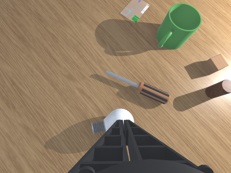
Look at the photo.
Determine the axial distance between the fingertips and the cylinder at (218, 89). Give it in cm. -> 22.0 cm
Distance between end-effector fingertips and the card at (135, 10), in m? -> 0.417 m
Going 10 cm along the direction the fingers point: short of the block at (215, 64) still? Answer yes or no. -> yes
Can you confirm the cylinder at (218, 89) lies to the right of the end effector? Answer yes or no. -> yes
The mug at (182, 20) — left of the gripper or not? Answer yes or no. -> no
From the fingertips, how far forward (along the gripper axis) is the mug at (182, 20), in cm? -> 31.3 cm
